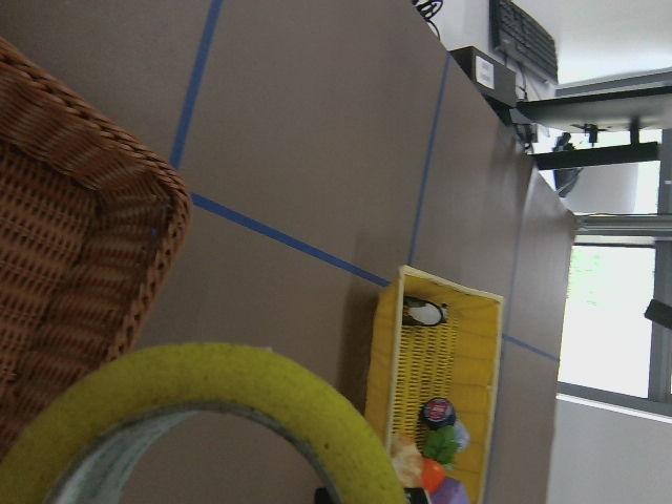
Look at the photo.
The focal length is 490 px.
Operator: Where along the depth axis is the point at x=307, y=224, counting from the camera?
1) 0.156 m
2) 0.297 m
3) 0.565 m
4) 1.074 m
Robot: 3)
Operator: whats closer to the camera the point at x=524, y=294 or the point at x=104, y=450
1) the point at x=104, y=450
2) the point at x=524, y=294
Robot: 1)
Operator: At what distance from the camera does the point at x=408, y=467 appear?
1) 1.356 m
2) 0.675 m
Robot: 2)
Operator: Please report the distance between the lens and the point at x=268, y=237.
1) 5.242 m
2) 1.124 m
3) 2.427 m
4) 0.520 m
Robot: 4)
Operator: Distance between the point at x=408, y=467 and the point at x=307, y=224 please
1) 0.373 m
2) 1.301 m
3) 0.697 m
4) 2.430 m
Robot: 1)
